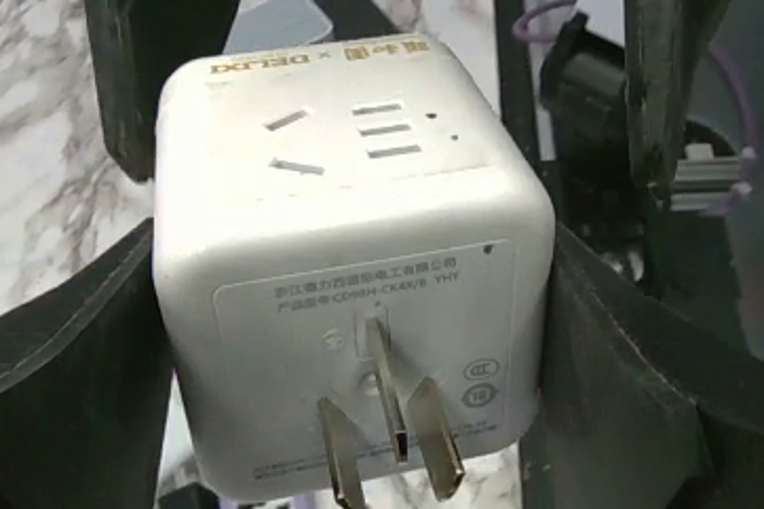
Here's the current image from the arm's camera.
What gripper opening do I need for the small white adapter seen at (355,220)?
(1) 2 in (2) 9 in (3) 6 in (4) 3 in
(1) 2 in
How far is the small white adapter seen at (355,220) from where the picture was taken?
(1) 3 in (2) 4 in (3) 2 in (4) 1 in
(2) 4 in
